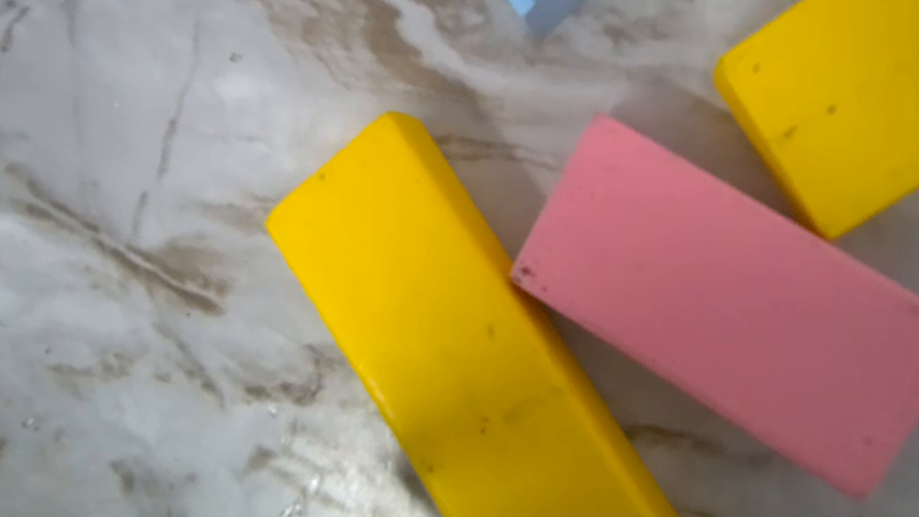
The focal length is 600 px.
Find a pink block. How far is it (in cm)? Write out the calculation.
Pixel: (801, 343)
Edge pixels: (685, 391), (787, 219)
Size in pixels = √((787 − 685)² + (391 − 219)²) = 200 px
Real size ≈ 2.8 cm
Depth = focal length × real size / size in pixels = 600 × 2.8 / 200 = 8.4 cm
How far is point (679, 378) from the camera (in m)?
0.089
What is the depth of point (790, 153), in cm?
8.6
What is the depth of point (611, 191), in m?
0.089
